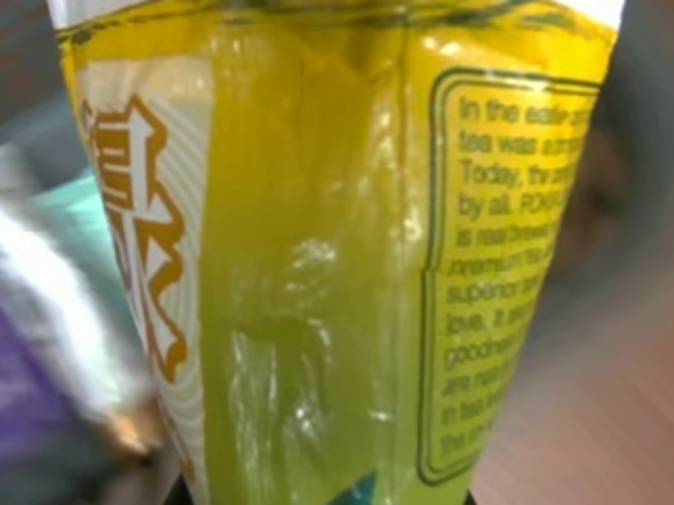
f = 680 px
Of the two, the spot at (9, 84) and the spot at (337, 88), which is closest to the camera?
The spot at (337, 88).

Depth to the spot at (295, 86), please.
61 millimetres.

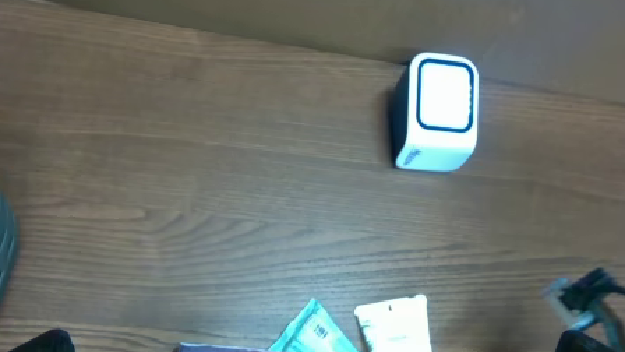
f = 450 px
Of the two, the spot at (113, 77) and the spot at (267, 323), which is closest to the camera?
The spot at (267, 323).

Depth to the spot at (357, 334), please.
479 millimetres.

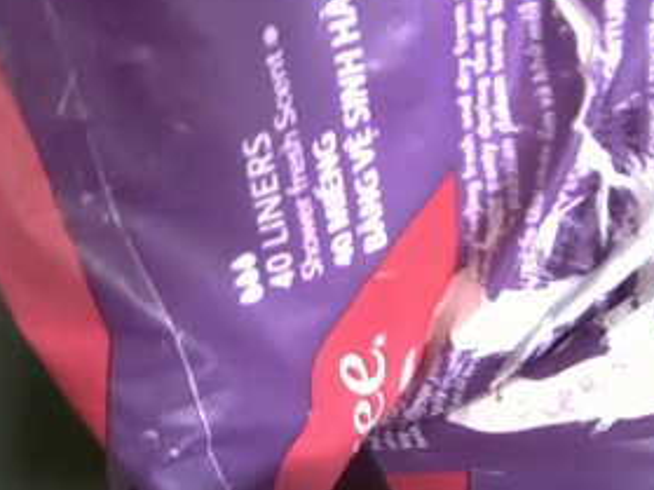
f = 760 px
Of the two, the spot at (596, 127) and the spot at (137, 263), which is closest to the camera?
The spot at (137, 263).

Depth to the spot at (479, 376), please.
98 millimetres.

